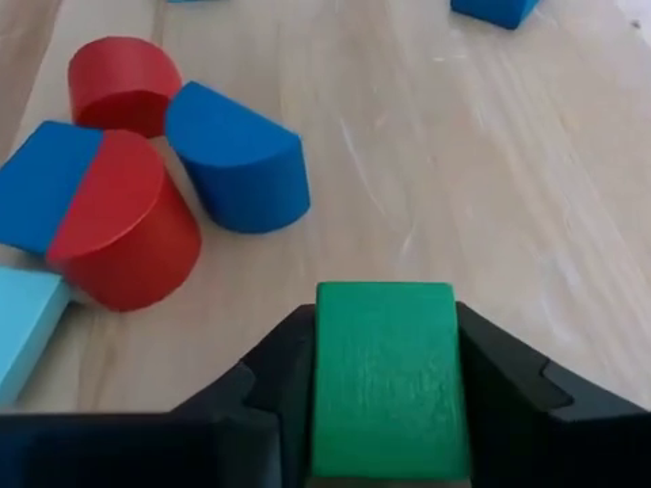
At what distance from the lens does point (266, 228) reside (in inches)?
4.57

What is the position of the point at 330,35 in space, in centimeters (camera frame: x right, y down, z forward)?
(0.2, -7.3, 15.5)

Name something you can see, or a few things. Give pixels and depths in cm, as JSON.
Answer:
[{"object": "green block", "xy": [385, 369], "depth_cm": 8.2}]

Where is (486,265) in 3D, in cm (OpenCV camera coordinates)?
(4.0, 0.5, 10.9)

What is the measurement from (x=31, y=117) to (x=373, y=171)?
0.112m

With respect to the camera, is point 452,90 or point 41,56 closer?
point 452,90

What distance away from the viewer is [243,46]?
0.155 m

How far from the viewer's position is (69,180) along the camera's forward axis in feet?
0.339

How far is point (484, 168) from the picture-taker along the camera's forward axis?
123mm

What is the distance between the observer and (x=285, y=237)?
11.6 cm

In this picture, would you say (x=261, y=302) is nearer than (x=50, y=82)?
Yes

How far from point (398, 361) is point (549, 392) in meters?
0.027

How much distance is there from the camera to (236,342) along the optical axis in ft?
0.339

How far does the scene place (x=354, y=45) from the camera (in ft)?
0.497

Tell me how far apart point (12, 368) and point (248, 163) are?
6.3cm

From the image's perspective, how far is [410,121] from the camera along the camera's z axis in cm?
13.3

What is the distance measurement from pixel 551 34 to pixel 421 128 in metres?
0.063
